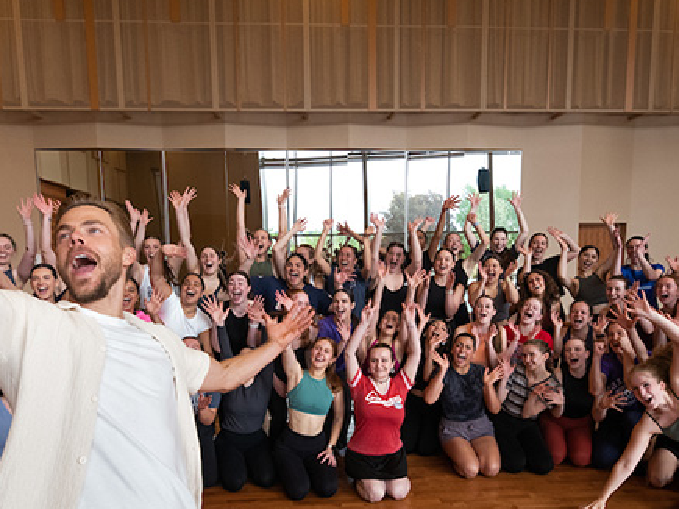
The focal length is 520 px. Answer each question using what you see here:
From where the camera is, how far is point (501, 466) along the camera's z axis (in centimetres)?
398

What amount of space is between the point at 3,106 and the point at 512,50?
8769 mm

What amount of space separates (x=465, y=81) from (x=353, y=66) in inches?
79.9

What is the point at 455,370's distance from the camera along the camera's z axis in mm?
4123

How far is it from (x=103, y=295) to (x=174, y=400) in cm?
29

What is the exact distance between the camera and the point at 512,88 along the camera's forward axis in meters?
9.66

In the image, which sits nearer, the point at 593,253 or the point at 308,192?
the point at 593,253

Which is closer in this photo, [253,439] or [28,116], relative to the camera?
[253,439]

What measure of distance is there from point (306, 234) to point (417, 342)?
6.28m

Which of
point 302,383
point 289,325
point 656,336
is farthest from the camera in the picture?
point 656,336

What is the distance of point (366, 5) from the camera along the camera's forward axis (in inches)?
355

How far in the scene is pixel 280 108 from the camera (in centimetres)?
889

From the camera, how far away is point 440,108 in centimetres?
949

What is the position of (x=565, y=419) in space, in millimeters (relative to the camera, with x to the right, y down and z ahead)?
(1709, 1268, 4283)

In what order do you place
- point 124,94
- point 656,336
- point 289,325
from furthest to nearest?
point 124,94 > point 656,336 > point 289,325

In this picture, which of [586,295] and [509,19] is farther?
[509,19]

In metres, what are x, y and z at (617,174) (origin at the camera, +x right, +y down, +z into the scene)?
(5.19, -1.54, 10.64)

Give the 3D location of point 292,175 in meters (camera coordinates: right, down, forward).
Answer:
(-0.92, -1.48, 9.64)

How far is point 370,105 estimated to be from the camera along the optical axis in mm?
9182

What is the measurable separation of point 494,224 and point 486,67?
114 inches

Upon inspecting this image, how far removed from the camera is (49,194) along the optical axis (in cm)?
887

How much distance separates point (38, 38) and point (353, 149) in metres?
5.72

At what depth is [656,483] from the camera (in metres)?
3.80
